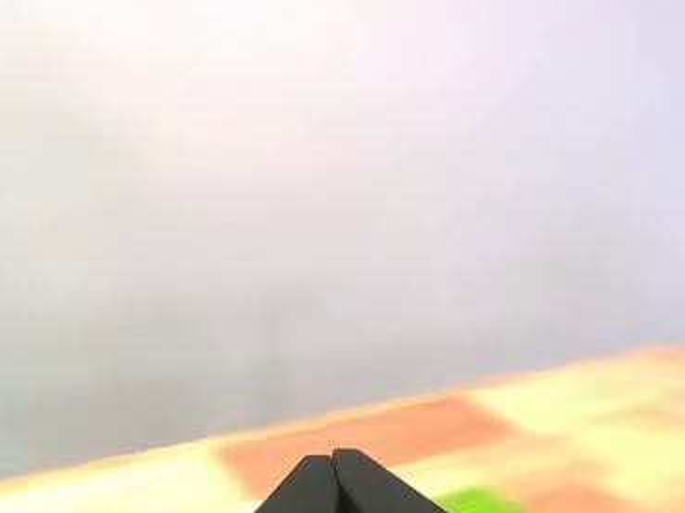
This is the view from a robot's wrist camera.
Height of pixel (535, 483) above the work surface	0.0 inches
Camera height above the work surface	12.1 inches
